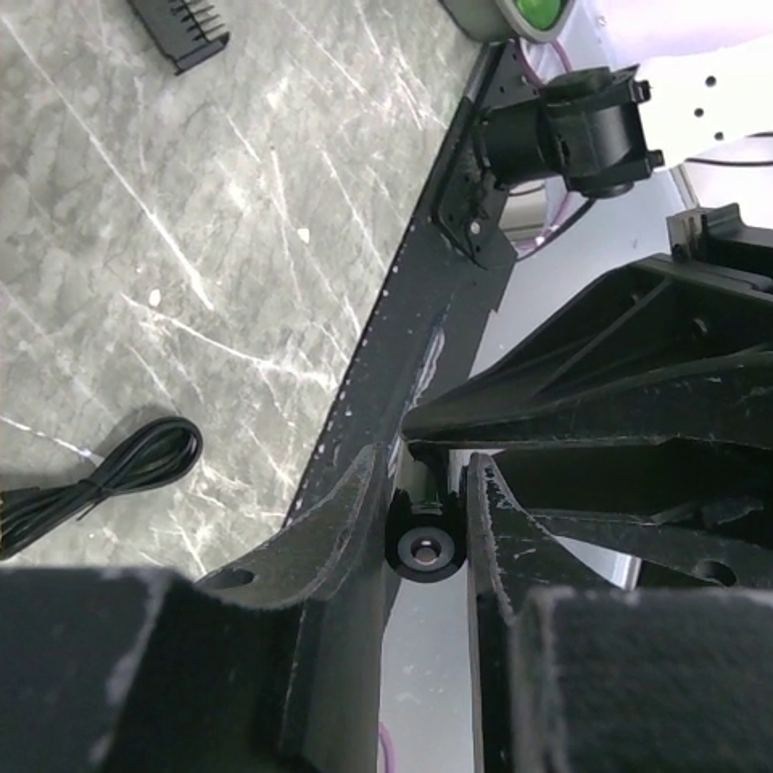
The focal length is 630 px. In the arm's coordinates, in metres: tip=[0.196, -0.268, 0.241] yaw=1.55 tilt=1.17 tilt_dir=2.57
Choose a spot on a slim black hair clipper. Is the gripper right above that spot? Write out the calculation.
Slim black hair clipper: at (189, 31)
Spot straight below the gripper: (66, 430)
Error right in the image ≈ 0.047 m
Error up in the image ≈ 0.207 m
Image right, in the arm's axes = (cos(yaw), sin(yaw)) = (cos(1.55), sin(1.55)) = (0.021, 1.000)
Image up, in the arm's axes = (-sin(yaw), cos(yaw)) = (-1.000, 0.021)
Move = error right × image right + error up × image up = 0.047 × (0.021, 1.000) + 0.207 × (-1.000, 0.021) = (-0.206, 0.051) m
Goal = tip + move = (0.196, -0.268) + (-0.206, 0.051) = (-0.010, -0.217) m
Distance to move = √((-0.206)² + 0.051²) = 0.212 m
Lined up (within 0.02 m)? 0.212 ≥ 0.02, so no
